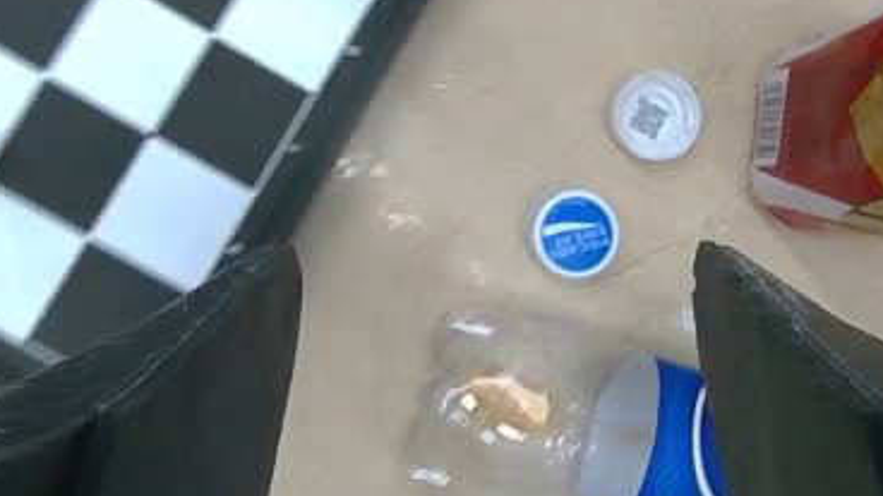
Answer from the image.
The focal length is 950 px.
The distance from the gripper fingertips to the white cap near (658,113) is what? 18.6 cm.
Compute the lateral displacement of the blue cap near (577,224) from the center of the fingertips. 2.5 cm to the right.
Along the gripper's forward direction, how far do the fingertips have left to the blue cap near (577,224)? 9.9 cm.
